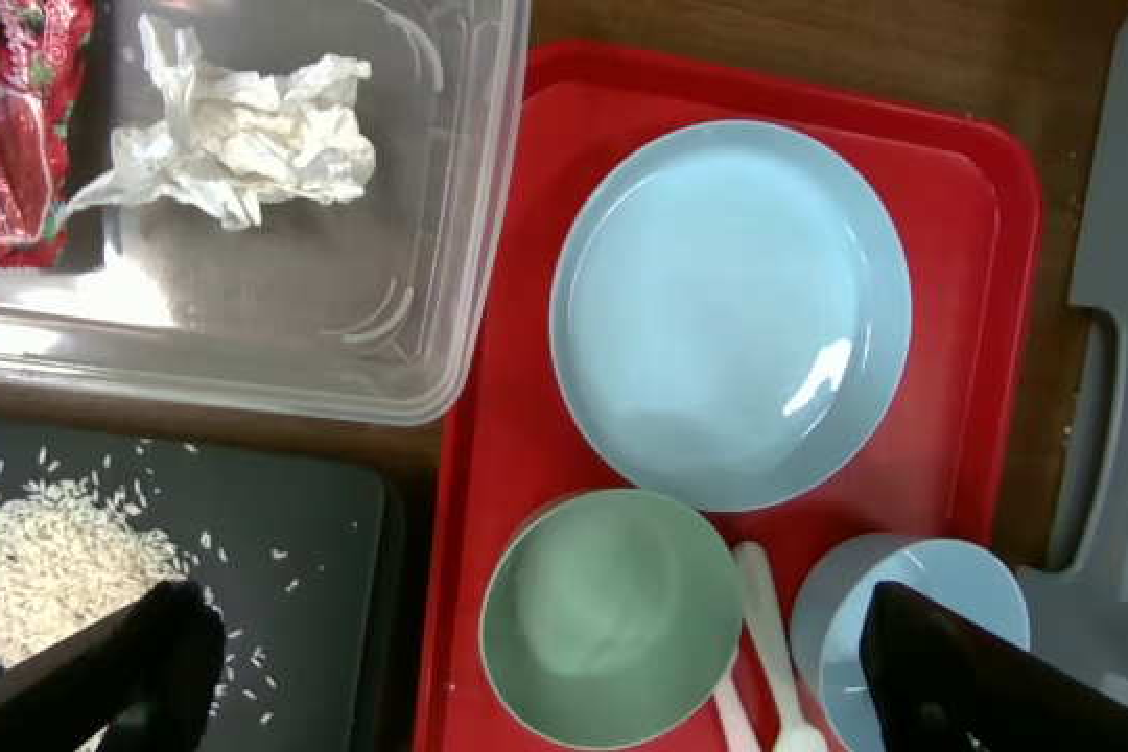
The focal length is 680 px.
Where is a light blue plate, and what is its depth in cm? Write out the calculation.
Pixel: (734, 299)
Opposite edges: (731, 122), (731, 510)
Size in the image = 510 − 122 = 388 px
Real size ≈ 18.6 cm
Depth = focal length × real size / size in the image = 680 × 18.6 / 388 = 32.6 cm
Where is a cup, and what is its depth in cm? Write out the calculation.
Pixel: (613, 617)
Opposite edges: (483, 619), (742, 619)
Size in the image = 742 − 483 = 259 px
Real size ≈ 11.9 cm
Depth = focal length × real size / size in the image = 680 × 11.9 / 259 = 31.2 cm
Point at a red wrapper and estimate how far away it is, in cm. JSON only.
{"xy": [9, 42], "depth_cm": 26.1}
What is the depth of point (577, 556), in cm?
33.5
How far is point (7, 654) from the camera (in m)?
0.29
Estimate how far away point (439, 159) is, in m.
0.31
